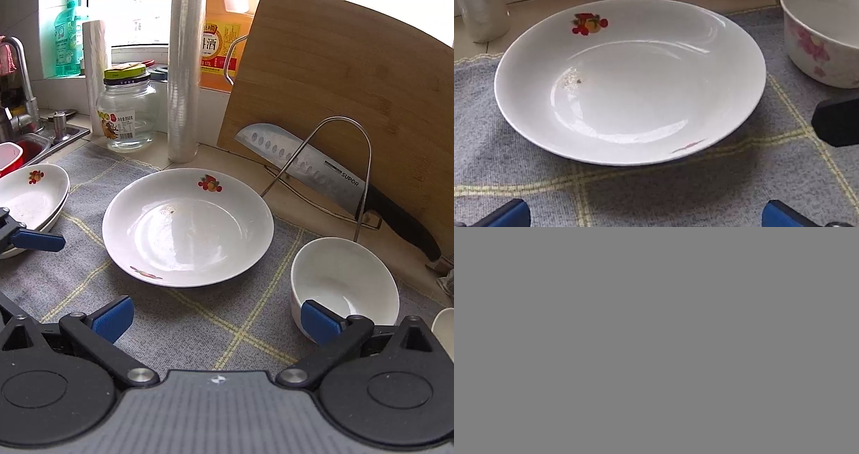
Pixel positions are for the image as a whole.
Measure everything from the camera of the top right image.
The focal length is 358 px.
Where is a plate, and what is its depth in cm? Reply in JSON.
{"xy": [631, 80], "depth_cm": 25.7}
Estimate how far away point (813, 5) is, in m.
0.280
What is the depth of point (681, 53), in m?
0.275
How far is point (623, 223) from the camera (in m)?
0.177
